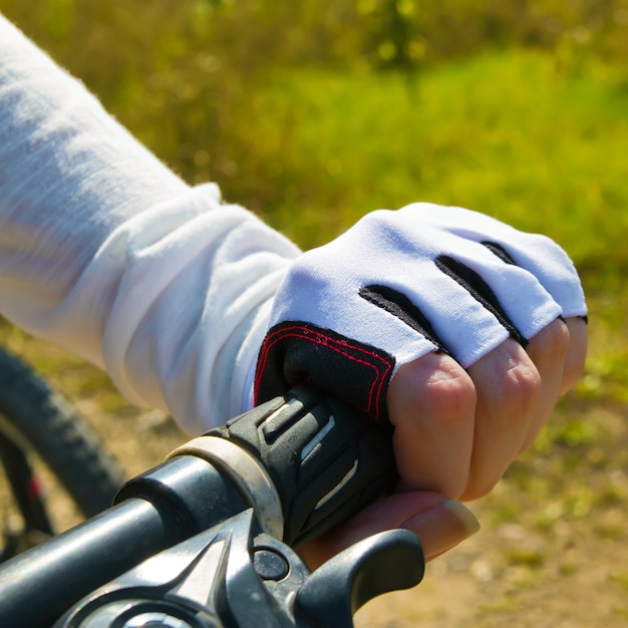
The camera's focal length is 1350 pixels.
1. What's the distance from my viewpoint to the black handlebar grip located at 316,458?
36.1 centimeters.
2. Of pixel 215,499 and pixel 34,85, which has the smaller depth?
Pixel 215,499.
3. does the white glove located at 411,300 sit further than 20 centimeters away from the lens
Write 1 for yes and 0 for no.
1
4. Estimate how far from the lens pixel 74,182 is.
44.2 centimeters.
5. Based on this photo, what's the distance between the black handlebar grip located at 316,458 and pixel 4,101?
16.6 centimeters.
